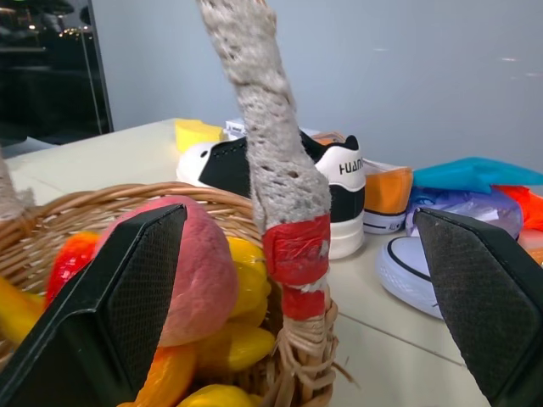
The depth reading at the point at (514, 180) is 35.0 centimetres.
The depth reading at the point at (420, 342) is 23.6 centimetres.
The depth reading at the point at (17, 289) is 18.5 centimetres.
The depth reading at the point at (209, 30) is 8.0 centimetres.
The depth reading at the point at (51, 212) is 20.5 centimetres.
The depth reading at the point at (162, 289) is 8.2 centimetres.
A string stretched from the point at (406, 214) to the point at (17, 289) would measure 35.4 centimetres.
